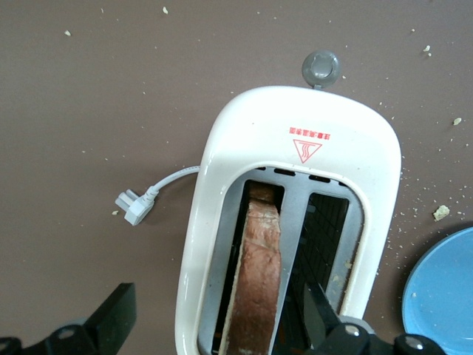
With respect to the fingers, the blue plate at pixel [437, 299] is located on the right.
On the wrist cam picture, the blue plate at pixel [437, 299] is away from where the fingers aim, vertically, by 9.8 cm down.
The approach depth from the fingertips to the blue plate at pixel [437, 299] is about 17.4 cm.
